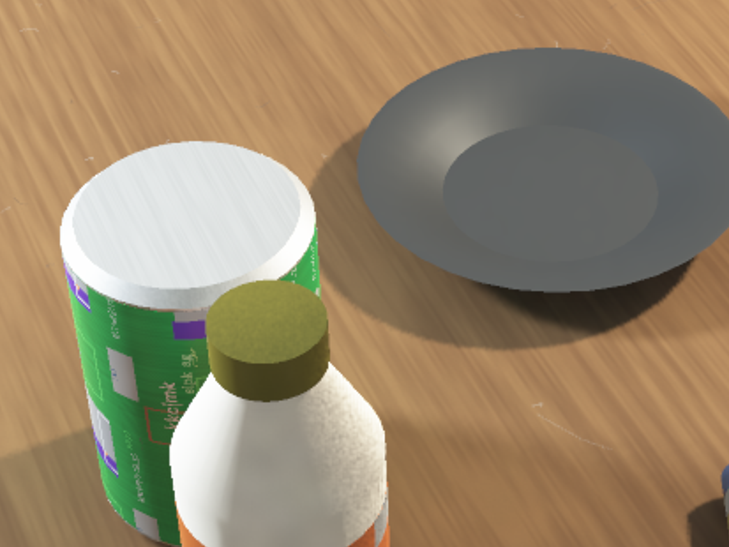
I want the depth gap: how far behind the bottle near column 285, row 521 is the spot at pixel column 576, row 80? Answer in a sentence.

Taking the bottle near column 285, row 521 as the reference, the spot at pixel column 576, row 80 is farther away by 28.4 centimetres.

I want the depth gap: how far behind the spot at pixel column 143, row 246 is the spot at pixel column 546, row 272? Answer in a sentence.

Taking the spot at pixel column 143, row 246 as the reference, the spot at pixel column 546, row 272 is farther away by 13.3 centimetres.

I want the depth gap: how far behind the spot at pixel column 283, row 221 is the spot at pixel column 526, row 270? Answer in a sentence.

Taking the spot at pixel column 283, row 221 as the reference, the spot at pixel column 526, row 270 is farther away by 12.8 centimetres.

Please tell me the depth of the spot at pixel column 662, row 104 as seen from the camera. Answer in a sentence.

The estimated depth of the spot at pixel column 662, row 104 from the camera is 77.0 centimetres.

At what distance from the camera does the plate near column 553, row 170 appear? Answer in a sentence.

Along the camera's viewing axis, the plate near column 553, row 170 is 75.9 centimetres out.

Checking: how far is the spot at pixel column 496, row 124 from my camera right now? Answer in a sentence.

The range from the camera to the spot at pixel column 496, row 124 is 77.8 centimetres.

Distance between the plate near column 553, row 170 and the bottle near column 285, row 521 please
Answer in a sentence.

The 3D distance between the plate near column 553, row 170 and the bottle near column 285, row 521 comes to 29.1 centimetres.

